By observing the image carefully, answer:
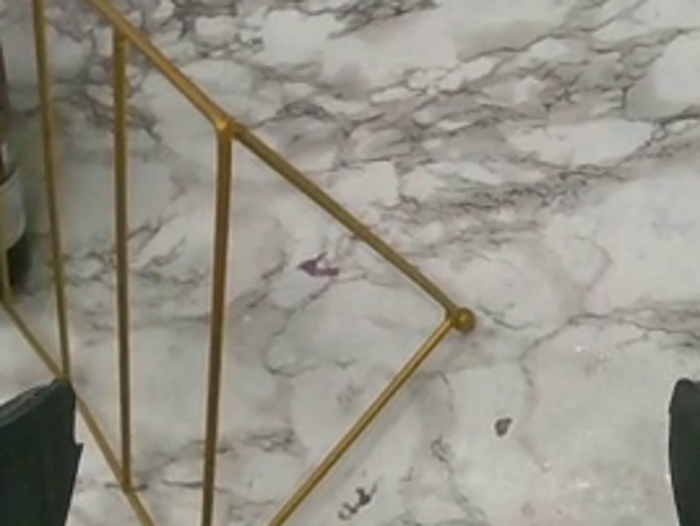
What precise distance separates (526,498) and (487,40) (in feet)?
0.839

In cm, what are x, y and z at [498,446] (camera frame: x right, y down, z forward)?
(7.0, 8.6, 47.6)

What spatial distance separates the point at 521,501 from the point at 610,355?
78mm

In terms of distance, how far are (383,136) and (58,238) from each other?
8.87 inches

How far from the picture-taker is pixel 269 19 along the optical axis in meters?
0.662

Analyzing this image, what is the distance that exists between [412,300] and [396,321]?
0.044ft

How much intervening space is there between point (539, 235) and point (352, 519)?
168mm

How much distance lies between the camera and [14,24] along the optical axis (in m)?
0.805

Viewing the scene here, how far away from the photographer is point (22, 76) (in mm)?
773

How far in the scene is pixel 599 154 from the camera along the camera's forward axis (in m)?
0.506

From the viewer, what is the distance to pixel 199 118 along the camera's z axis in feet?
2.162

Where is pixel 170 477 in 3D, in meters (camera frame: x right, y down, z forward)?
(-0.098, 0.118, 0.566)

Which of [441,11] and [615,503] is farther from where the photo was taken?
[441,11]

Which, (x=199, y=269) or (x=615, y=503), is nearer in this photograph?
(x=615, y=503)

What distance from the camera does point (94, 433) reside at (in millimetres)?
602

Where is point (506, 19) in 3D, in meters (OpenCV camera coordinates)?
(0.088, -0.136, 0.568)

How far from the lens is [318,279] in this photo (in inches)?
22.22

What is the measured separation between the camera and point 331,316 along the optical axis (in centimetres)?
55.1

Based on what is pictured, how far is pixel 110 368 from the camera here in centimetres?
61.8

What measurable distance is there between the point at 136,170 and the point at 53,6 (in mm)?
196
